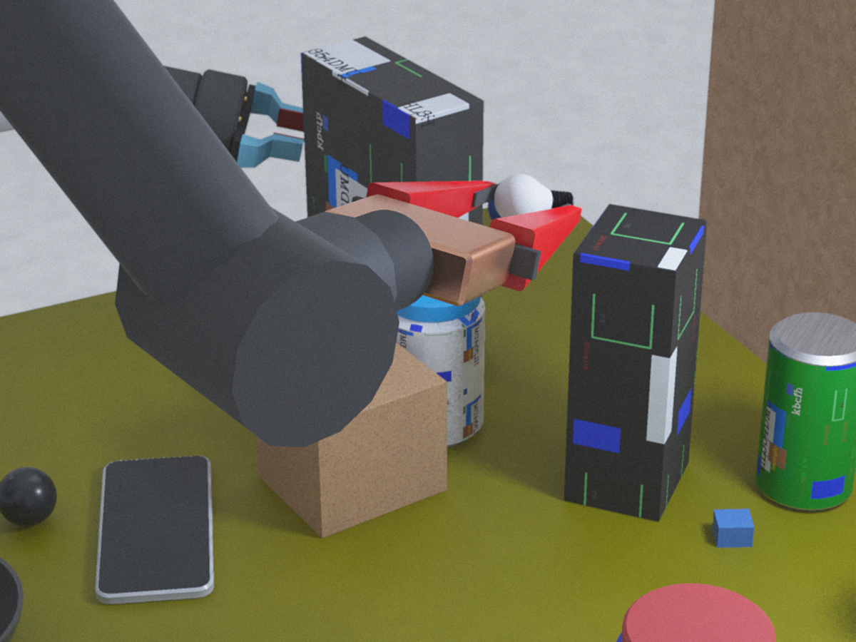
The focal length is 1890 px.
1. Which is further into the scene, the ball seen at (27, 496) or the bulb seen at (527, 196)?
the ball
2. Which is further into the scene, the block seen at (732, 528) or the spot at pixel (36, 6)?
the block seen at (732, 528)
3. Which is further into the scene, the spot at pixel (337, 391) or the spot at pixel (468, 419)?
the spot at pixel (468, 419)
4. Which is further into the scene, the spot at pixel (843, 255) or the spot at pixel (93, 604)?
the spot at pixel (843, 255)
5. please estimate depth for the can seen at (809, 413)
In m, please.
1.23 metres
